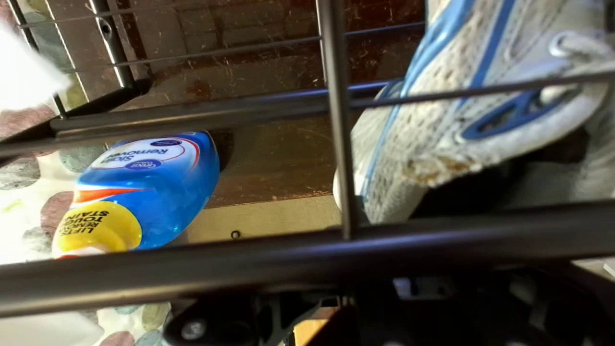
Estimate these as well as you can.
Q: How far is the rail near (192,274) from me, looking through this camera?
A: 8.6 cm
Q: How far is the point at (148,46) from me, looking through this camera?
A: 36.2 cm
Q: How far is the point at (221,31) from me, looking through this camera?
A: 35.8 cm
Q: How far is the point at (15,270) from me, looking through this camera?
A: 8.8 cm
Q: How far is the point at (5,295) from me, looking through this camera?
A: 8.5 cm
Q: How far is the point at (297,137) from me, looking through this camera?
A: 40.7 cm
